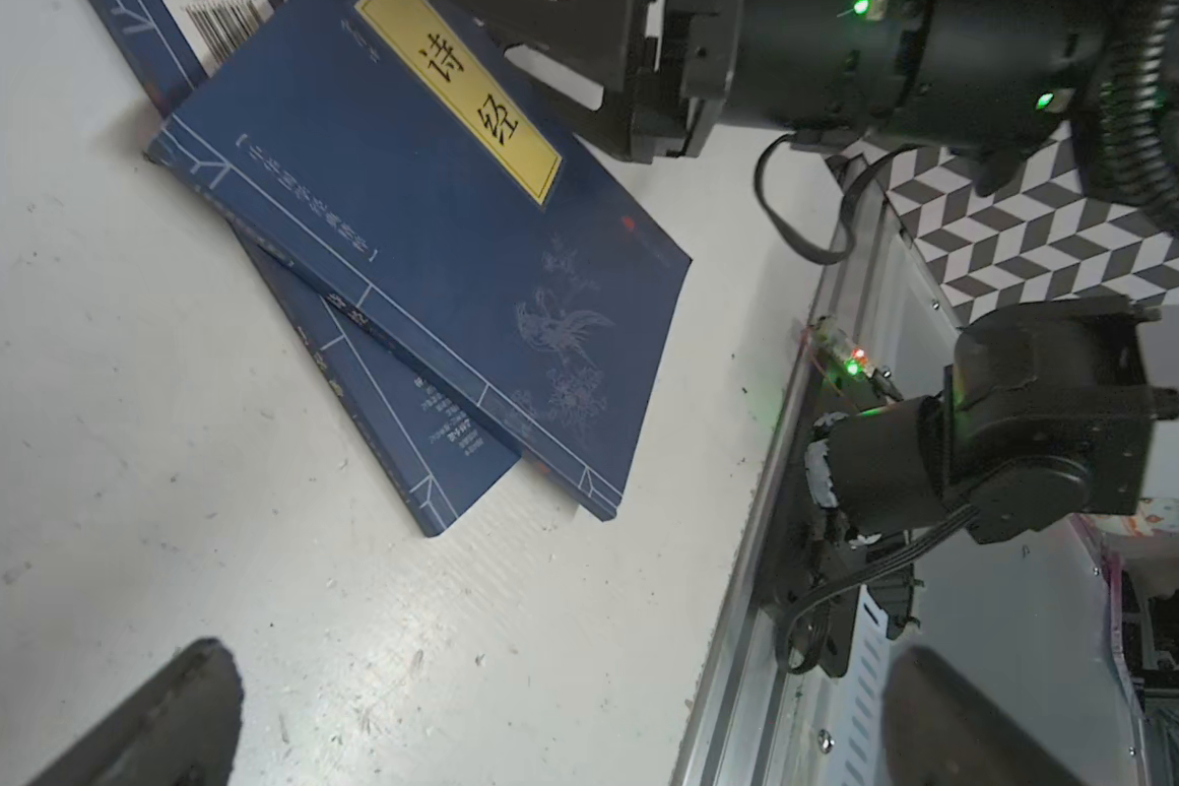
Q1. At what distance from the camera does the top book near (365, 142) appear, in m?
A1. 0.24 m

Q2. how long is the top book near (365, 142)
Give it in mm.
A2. 204 mm

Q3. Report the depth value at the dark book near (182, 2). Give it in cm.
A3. 23 cm

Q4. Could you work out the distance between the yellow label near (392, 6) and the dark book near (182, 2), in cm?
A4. 7 cm

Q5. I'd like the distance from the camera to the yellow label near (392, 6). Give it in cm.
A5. 26 cm

